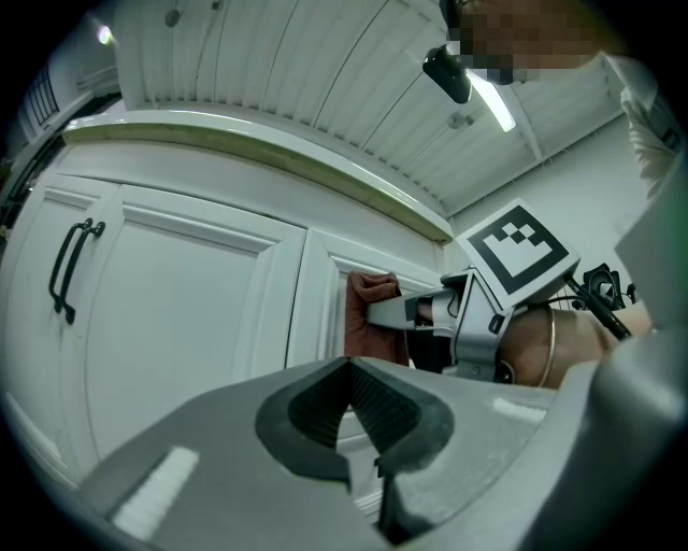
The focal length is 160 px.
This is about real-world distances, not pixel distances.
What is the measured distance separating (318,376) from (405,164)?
2.794 meters

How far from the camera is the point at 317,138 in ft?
5.593

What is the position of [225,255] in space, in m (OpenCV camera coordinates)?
(-0.135, -0.024, 0.158)

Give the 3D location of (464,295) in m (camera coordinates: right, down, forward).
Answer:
(0.079, 0.012, 0.093)

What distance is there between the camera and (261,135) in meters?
0.178

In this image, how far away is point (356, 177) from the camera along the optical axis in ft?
0.792

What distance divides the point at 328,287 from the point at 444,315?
130 millimetres

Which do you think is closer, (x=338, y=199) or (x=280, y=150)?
(x=280, y=150)

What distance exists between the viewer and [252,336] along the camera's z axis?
5.77 inches

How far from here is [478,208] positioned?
216.9 cm

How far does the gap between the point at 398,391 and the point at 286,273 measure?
159 millimetres

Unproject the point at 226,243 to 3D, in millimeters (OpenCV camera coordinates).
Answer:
(-136, -38, 160)

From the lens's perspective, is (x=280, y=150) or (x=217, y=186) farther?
(x=280, y=150)

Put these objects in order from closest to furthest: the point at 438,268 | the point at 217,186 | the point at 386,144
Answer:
the point at 217,186, the point at 438,268, the point at 386,144

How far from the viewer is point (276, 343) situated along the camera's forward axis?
15.5cm

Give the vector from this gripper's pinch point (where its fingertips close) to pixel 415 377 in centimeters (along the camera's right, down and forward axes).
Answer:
(3.0, 0.0, -3.5)

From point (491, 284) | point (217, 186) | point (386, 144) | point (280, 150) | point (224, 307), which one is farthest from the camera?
point (386, 144)

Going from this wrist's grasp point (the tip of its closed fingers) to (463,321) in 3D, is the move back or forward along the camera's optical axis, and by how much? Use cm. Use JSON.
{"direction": "back", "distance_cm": 2.1}

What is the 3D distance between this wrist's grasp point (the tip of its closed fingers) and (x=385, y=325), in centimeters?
5.8

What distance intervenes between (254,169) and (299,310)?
0.216 meters

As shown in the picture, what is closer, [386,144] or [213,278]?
[213,278]

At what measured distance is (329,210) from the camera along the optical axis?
241 millimetres

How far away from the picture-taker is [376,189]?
0.850ft

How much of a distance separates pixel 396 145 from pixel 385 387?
2.633 meters

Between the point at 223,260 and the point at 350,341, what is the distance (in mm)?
170

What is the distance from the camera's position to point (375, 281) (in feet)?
0.617

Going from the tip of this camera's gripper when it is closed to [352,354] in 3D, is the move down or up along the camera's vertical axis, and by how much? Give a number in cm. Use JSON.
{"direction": "down", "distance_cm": 3.3}
